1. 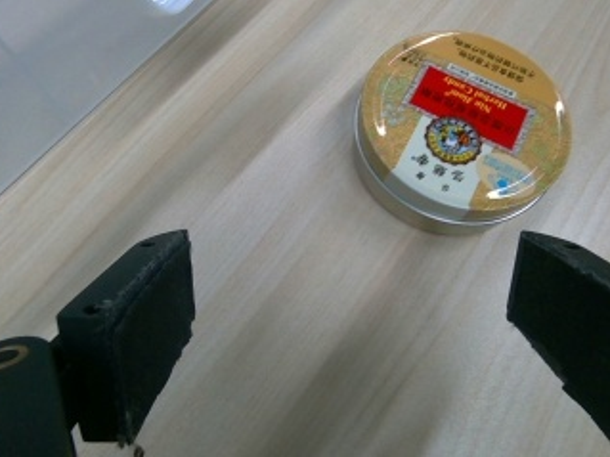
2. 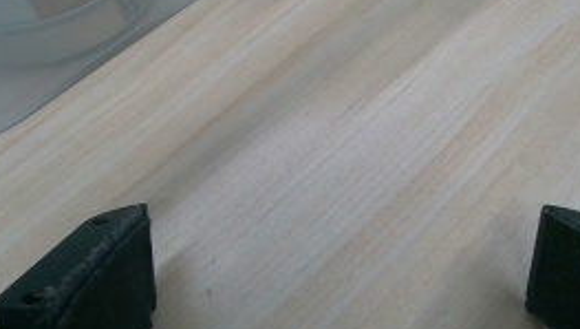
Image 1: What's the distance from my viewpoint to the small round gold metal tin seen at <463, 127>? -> 13.2 cm
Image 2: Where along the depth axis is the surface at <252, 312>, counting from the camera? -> 10.0 cm
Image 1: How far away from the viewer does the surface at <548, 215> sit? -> 14.9 cm
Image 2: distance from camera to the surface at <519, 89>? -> 12.8 cm
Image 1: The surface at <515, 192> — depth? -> 12.4 cm
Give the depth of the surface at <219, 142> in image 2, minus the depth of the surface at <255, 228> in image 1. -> -2.3 cm
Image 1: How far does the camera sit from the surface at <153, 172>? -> 15.0 cm
